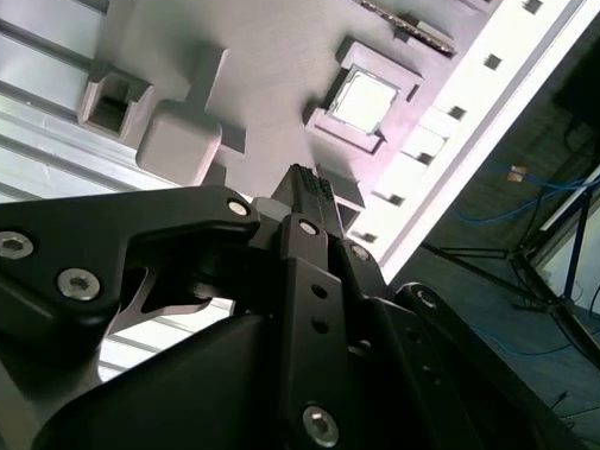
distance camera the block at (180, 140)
From where the picture was taken, the block at (180, 140) is about 18.6 cm away.
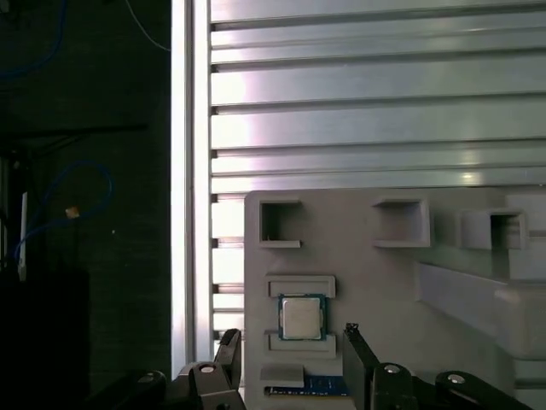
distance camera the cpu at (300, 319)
From where the picture was taken, the cpu at (300, 319) is about 26.8 cm away.
